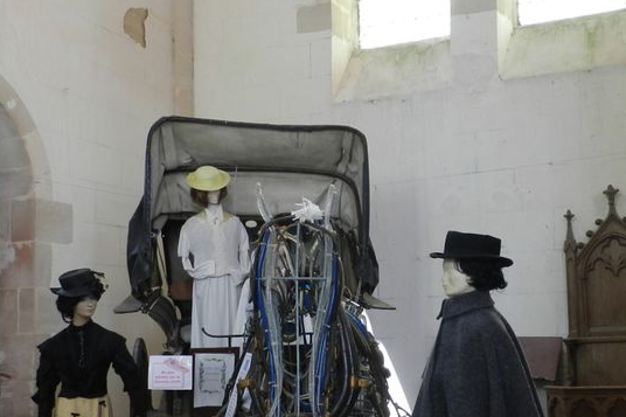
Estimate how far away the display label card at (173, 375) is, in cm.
391.2
